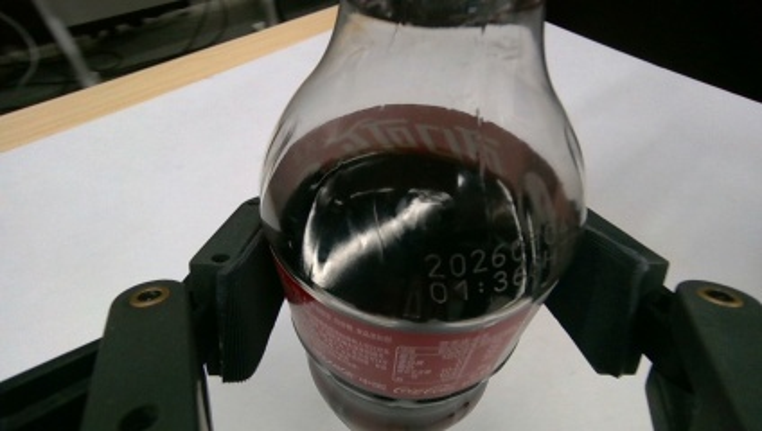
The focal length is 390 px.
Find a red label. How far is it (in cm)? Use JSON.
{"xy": [405, 363], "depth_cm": 7.5}
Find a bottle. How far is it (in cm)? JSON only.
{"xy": [425, 193], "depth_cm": 6.8}
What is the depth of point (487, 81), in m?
0.064
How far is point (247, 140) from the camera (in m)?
0.338
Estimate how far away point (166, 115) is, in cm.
35.9
